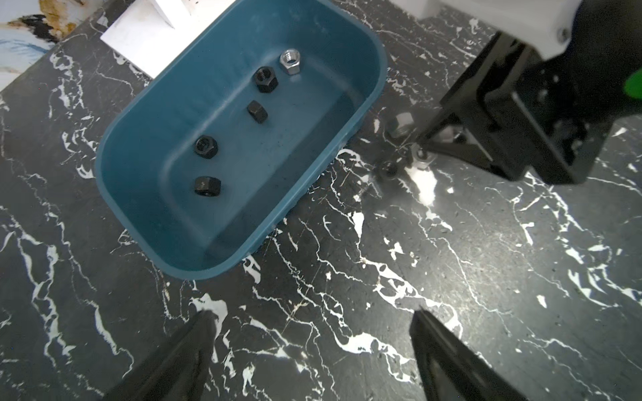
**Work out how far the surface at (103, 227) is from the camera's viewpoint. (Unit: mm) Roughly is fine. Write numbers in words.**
Two hundred forty-five millimetres.

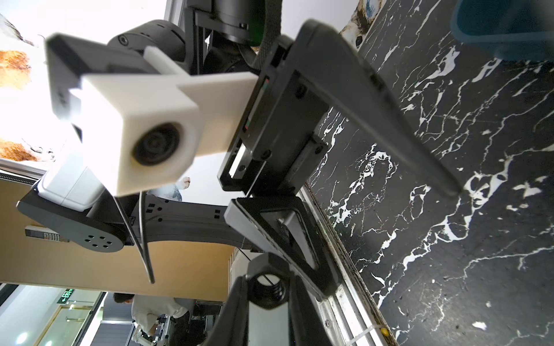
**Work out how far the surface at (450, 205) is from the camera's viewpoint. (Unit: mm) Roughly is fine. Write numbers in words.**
Two hundred twenty-three millimetres.

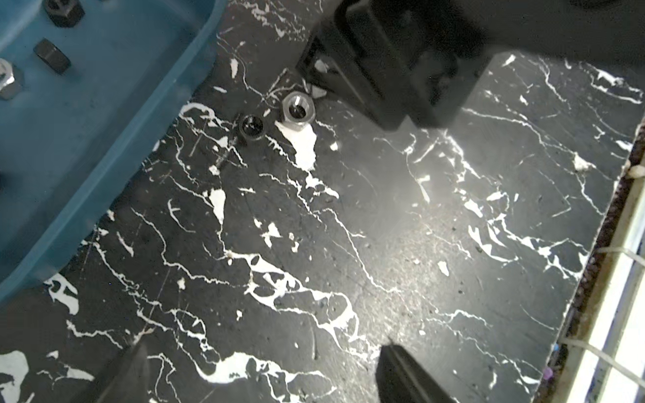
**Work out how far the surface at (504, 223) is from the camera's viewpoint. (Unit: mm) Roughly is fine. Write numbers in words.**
Two hundred seventy-three millimetres.

